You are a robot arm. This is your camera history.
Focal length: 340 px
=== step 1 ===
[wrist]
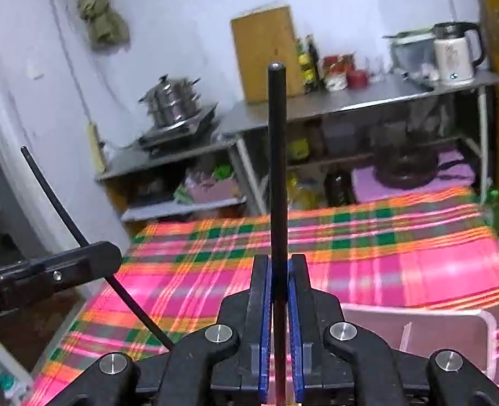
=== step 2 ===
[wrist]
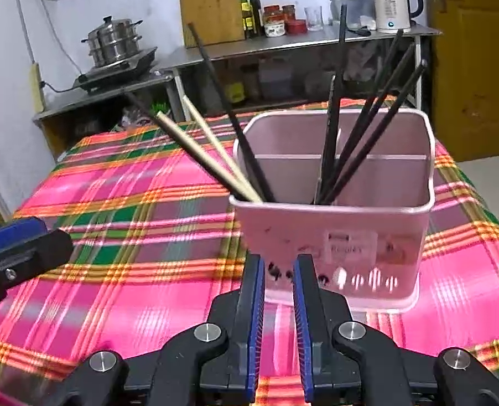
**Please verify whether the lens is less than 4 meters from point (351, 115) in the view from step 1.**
yes

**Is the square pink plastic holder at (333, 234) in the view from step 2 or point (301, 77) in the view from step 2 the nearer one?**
the square pink plastic holder at (333, 234) in the view from step 2

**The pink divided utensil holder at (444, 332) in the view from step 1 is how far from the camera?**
0.24 meters

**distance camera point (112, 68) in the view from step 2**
1.30 meters

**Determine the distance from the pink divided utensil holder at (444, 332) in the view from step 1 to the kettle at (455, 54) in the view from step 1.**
1.14 meters

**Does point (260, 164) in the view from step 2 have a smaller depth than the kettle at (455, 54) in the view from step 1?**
yes

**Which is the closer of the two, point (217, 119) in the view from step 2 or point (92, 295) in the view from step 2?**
point (92, 295) in the view from step 2

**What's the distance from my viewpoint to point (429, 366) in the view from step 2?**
0.07 meters

